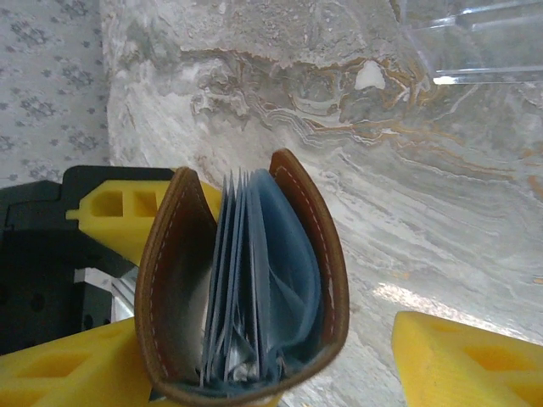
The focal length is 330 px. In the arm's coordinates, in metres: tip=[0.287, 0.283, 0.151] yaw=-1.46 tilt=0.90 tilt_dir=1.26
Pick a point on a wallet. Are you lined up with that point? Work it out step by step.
Wallet: at (242, 298)
Spot straight below the gripper: (276, 329)
Offset right in the picture ≈ 0.004 m
Offset up in the picture ≈ 0.015 m
Picture right, in the arm's axes = (cos(yaw), sin(yaw)) = (cos(-1.46), sin(-1.46)) = (0.111, -0.994)
Picture up, in the arm's axes = (-sin(yaw), cos(yaw)) = (0.994, 0.111)
Move = offset right × picture right + offset up × picture up = 0.004 × (0.111, -0.994) + 0.015 × (0.994, 0.111) = (0.015, -0.002) m
New position = tip + move = (0.287, 0.283) + (0.015, -0.002) = (0.302, 0.281) m
Length of the move = √(0.015² + (-0.002)²) = 0.015 m
Lined up (within 0.02 m)? 0.015 < 0.02, so yes
